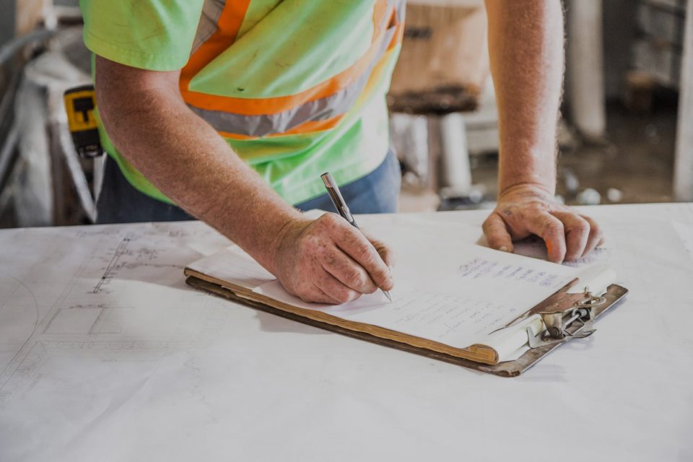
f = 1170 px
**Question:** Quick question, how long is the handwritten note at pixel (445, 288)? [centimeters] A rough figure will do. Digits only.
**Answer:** 28

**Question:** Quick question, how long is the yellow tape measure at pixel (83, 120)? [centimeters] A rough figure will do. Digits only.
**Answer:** 8

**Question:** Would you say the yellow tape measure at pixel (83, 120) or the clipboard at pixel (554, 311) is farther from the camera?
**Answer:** yellow tape measure

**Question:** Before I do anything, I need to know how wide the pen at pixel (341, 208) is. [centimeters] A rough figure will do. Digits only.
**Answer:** 1

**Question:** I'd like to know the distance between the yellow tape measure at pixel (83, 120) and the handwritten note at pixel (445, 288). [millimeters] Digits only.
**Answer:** 500

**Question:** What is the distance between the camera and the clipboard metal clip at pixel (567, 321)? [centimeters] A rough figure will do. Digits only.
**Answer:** 96

